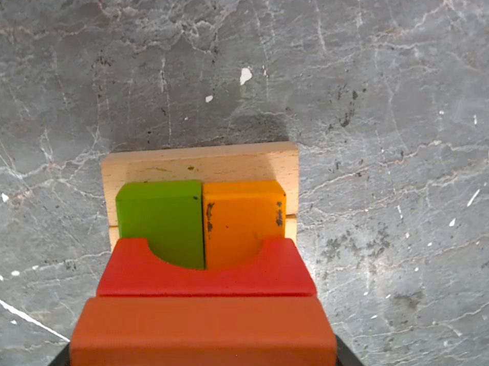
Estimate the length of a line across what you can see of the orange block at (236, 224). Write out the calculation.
True size ≈ 2.8 cm
Opposite edges: (204, 226), (284, 223)
Size in the image = √((284 − 204)² + (226 − 223)²) = 80 px
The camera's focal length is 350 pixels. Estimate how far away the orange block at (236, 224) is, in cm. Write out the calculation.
Distance = focal length × true size ÷ size in the image = 350 × 2.8 ÷ 80 = 12.2 cm
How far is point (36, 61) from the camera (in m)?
0.134
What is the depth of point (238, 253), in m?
0.123
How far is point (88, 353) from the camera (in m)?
0.077
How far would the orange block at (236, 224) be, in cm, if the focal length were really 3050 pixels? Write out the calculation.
Distance = focal length × true size ÷ size in the image = 3050 × 2.8 ÷ 80 = 106.8 cm
